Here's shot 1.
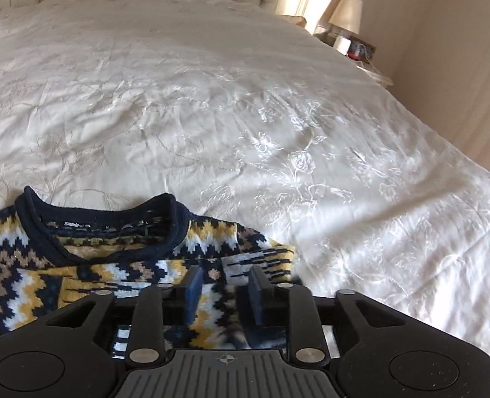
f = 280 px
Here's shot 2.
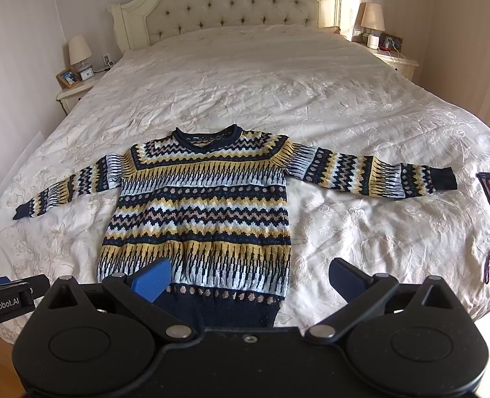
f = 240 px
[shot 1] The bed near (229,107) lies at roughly five hundred nineteen millimetres from the camera.
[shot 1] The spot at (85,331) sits sixty-two millimetres from the camera.
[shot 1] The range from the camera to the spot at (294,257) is three hundred thirteen millimetres.
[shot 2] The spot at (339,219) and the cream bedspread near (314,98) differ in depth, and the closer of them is the spot at (339,219).
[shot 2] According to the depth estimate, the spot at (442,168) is four hundred thirty-seven millimetres from the camera.
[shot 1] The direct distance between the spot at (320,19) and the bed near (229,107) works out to one thousand four hundred eighty-five millimetres.
